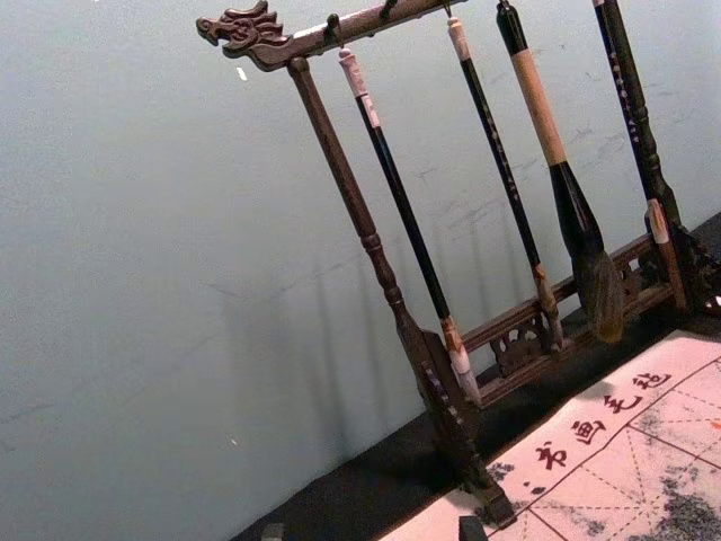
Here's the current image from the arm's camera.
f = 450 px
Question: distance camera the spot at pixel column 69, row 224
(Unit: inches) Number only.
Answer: 12.8

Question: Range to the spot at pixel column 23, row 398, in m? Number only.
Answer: 0.319

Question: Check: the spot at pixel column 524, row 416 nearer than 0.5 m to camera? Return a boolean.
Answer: True

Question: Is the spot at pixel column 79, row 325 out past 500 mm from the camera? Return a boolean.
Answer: False

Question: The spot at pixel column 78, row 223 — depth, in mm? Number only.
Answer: 326

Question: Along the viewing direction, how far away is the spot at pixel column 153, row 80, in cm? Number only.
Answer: 33.9

